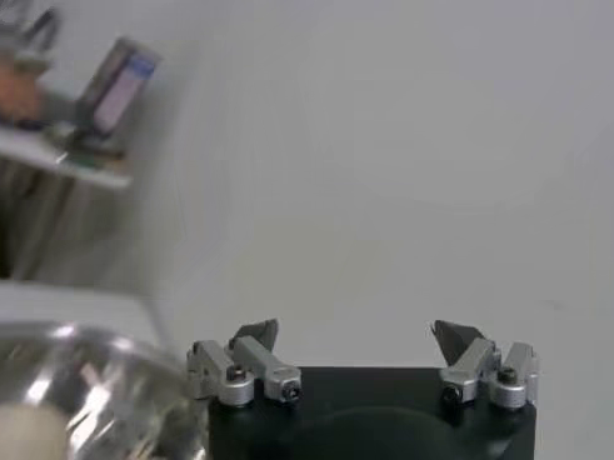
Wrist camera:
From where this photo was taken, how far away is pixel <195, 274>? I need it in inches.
~33.7 inches
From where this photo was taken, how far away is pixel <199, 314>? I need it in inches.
~31.7 inches
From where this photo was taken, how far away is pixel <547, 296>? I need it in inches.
~14.7 inches
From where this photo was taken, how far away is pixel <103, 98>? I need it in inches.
~41.8 inches
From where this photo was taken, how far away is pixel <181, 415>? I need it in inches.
~16.4 inches
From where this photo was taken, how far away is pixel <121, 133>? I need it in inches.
~46.7 inches
